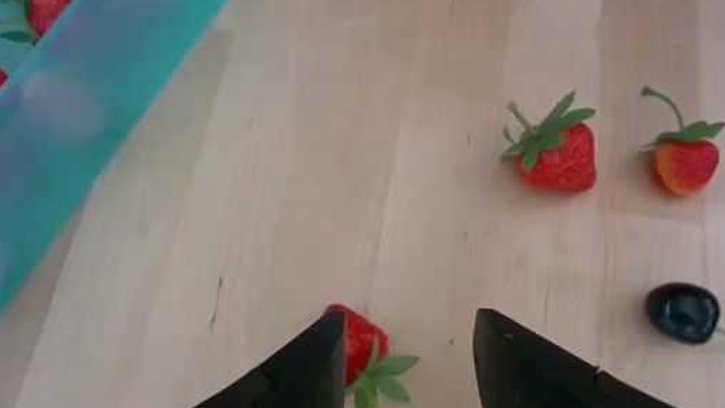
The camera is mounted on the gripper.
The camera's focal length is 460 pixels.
From the camera's view, to sweep the red strawberry at 555,144 away from the gripper, do you sweep to the right?
yes

If a tag for the gripper must sit beside it facing the red strawberry at 555,144, should it go on the gripper's right or left side?
right

